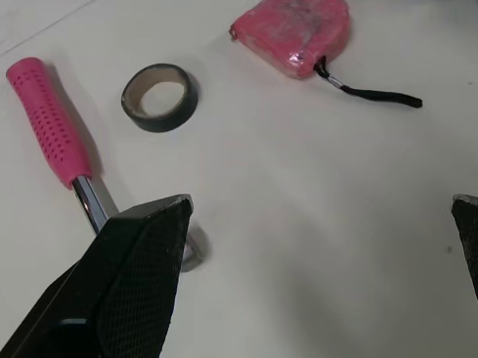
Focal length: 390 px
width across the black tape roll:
41 mm
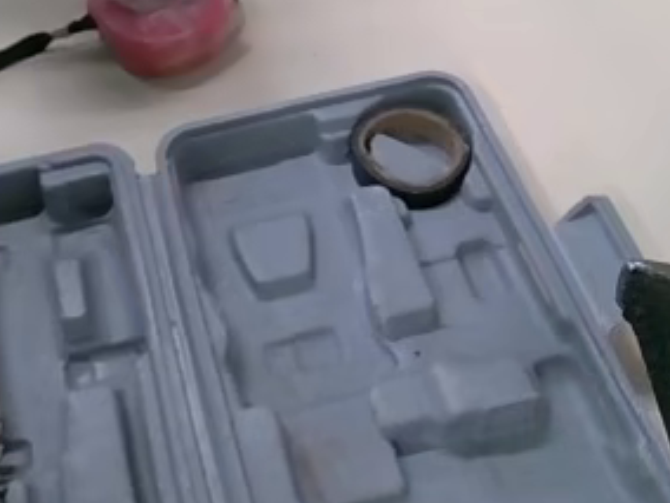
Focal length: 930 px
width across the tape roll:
45 mm
